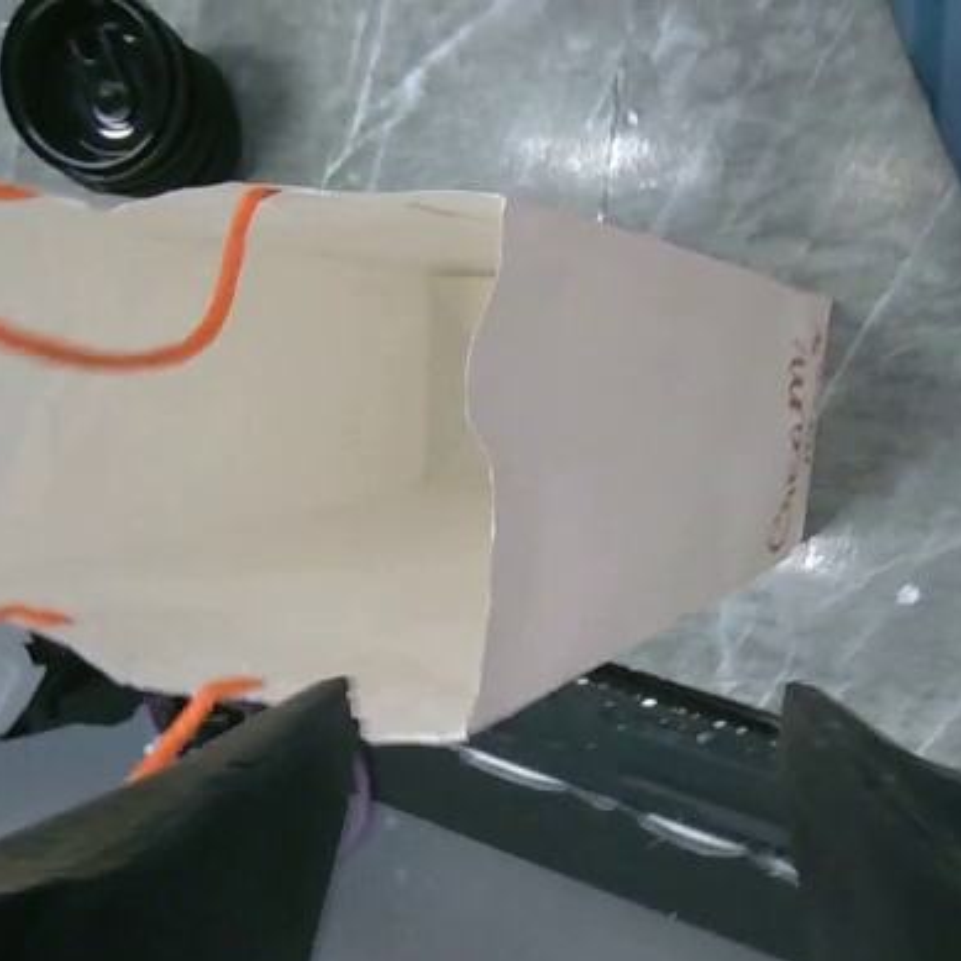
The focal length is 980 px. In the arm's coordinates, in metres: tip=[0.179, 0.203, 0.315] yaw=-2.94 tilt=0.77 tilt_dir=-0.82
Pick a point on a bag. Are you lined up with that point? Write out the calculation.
Bag: at (223, 500)
Where the gripper would land if it went straight down: (916, 482)
Offset right in the picture ≈ -0.243 m
Offset up in the picture ≈ -0.004 m
Picture right, in the arm's axes = (cos(yaw), sin(yaw)) = (cos(-2.94), sin(-2.94)) = (-0.980, -0.200)
Picture up, in the arm's axes = (-sin(yaw), cos(yaw)) = (0.200, -0.980)
Move = offset right × picture right + offset up × picture up = -0.243 × (-0.980, -0.200) + (-0.004) × (0.200, -0.980) = (0.237, 0.053) m
Goal = tip + move = (0.179, 0.203) + (0.237, 0.053) = (0.416, 0.256) m
Length of the move = √(0.237² + 0.053²) = 0.243 m
Lined up (within 0.02 m)? 0.243 ≥ 0.02, so no
